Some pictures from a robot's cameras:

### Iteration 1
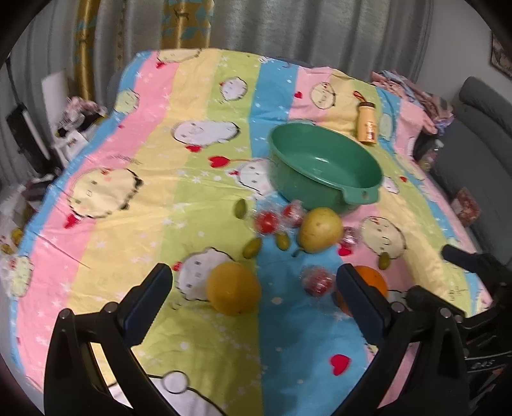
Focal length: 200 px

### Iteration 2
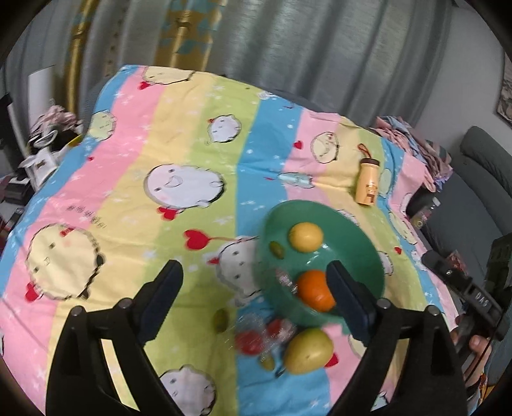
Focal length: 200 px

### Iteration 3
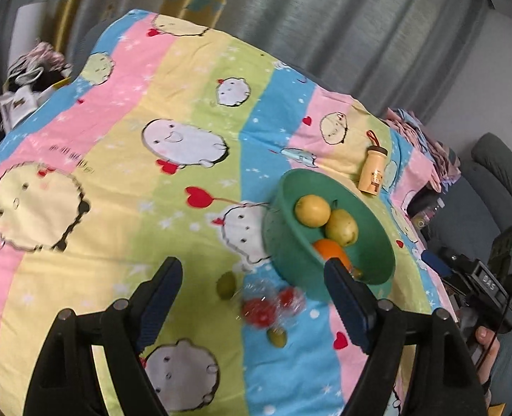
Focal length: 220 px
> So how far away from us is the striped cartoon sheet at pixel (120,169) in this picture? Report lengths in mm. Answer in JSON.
{"answer_mm": 258}
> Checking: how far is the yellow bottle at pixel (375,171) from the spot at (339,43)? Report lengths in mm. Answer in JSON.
{"answer_mm": 681}
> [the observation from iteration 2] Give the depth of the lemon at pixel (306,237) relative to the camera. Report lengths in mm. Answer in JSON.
{"answer_mm": 313}
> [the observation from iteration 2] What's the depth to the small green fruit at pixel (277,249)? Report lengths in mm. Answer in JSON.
{"answer_mm": 313}
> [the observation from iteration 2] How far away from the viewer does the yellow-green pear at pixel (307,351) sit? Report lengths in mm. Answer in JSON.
{"answer_mm": 167}
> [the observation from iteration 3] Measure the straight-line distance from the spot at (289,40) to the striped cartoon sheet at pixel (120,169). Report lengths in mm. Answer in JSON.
{"answer_mm": 848}
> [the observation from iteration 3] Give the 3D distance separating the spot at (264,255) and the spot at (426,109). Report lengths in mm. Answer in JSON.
{"answer_mm": 1544}
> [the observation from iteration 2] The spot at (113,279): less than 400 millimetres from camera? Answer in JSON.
{"answer": true}
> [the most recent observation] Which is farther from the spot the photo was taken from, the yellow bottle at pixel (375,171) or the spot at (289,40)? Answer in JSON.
{"answer": "spot at (289,40)"}
